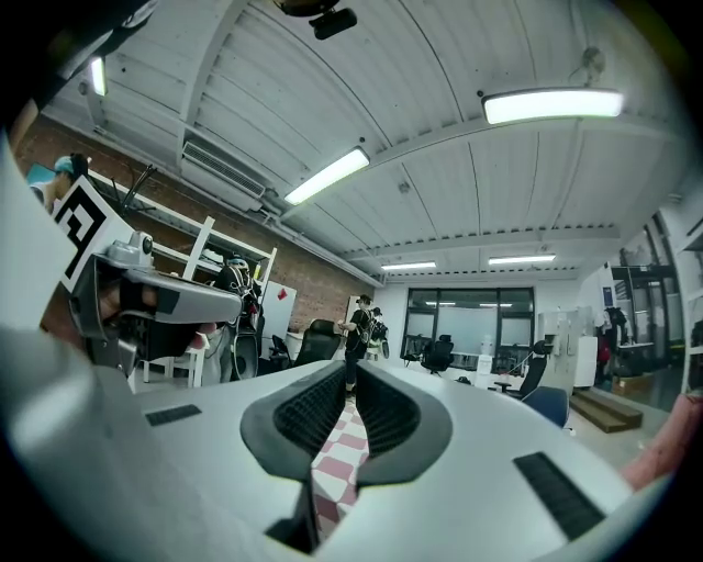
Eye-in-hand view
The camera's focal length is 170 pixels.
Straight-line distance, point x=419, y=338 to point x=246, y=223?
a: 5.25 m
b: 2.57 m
a
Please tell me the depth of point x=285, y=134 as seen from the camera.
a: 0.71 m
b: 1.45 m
b
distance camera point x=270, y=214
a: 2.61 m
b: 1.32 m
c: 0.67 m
a
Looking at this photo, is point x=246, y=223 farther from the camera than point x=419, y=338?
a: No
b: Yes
a
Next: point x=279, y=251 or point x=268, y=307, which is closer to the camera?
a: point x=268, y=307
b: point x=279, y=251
a
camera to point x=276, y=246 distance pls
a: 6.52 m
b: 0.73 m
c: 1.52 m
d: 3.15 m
d
